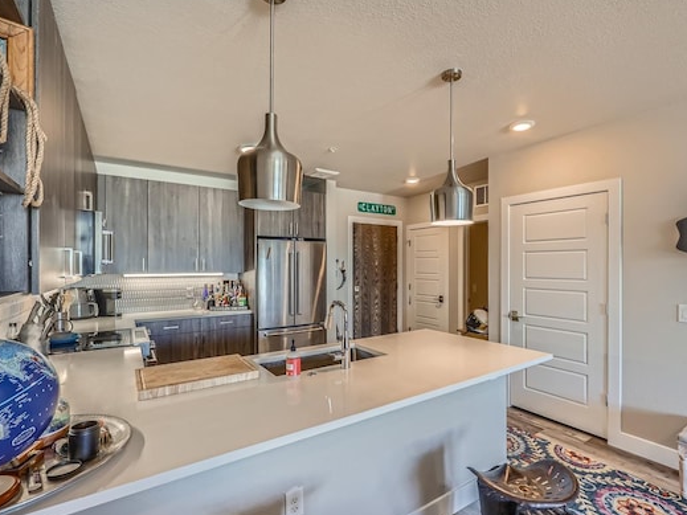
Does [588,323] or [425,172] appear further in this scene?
[425,172]

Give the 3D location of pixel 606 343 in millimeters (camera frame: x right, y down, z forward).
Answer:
(2066, 673, 2645)

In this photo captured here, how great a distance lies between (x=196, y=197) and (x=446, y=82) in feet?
10.4

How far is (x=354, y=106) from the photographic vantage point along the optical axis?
2.48m

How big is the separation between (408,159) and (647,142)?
6.47 feet

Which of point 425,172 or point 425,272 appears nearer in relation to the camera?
point 425,172

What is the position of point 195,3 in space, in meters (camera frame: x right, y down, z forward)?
(-0.62, -1.06, 1.54)

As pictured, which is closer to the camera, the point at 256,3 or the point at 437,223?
the point at 256,3

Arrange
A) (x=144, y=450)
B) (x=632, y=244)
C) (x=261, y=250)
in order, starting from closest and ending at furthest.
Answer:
(x=144, y=450) < (x=632, y=244) < (x=261, y=250)

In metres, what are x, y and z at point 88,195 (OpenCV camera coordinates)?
(-1.81, -0.44, 2.64)

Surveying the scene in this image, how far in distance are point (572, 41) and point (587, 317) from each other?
81.6 inches

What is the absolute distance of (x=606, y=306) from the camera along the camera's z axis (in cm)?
265

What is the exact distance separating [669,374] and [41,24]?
3.82m

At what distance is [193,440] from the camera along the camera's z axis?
3.66ft

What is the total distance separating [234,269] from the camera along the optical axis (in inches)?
176

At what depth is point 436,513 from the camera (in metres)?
1.87

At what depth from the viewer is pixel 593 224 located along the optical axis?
2744mm

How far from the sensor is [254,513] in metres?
1.35

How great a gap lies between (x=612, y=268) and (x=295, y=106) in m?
2.64

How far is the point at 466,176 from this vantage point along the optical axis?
4549 mm

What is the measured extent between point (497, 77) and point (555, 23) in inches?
18.1

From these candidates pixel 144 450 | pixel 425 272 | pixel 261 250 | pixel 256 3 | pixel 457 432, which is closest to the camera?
pixel 144 450

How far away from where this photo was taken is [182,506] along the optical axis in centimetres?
123
